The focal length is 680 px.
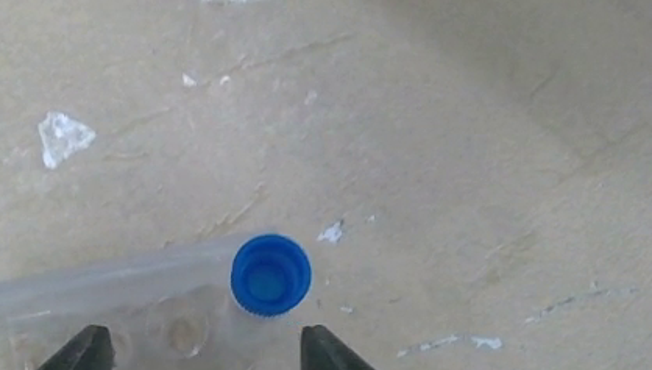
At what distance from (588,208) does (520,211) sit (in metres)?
0.021

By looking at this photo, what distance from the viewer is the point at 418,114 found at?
219mm

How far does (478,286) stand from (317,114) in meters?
0.070

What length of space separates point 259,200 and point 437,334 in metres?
0.064

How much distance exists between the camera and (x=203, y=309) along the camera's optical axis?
18.8cm

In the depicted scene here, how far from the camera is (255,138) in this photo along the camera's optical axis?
0.207 metres

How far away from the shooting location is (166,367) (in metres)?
0.181

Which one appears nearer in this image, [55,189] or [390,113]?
[55,189]

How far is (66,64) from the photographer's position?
204 mm

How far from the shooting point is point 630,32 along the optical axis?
24.2cm

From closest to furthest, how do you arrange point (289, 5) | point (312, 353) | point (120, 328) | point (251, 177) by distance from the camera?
1. point (312, 353)
2. point (120, 328)
3. point (251, 177)
4. point (289, 5)

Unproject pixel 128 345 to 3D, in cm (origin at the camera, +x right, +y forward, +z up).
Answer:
(-5.5, 18.1, -4.5)

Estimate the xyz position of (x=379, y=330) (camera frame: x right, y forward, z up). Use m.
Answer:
(0.015, 0.196, -0.042)

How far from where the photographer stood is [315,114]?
213 mm

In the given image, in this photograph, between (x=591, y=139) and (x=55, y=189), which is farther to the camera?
(x=591, y=139)

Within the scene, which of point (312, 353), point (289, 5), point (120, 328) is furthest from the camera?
point (289, 5)

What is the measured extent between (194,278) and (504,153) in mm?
102

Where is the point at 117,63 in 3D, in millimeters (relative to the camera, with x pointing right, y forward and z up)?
(-64, 207, 38)

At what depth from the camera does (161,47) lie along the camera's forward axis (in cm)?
21.1

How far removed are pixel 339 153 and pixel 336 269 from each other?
36 mm

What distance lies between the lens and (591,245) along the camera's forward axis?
21.6 centimetres

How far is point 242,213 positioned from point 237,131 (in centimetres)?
2.5

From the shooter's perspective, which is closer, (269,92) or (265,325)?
(265,325)
